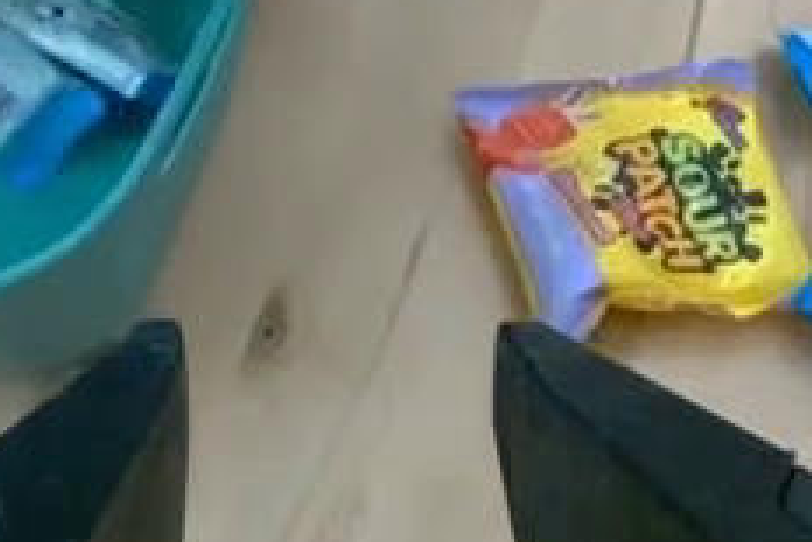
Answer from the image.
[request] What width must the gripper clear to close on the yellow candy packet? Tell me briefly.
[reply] From the image, the width of the yellow candy packet is estimated at 7.0 cm.
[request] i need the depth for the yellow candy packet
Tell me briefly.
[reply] The yellow candy packet has a depth from the camera of 27.3 cm.
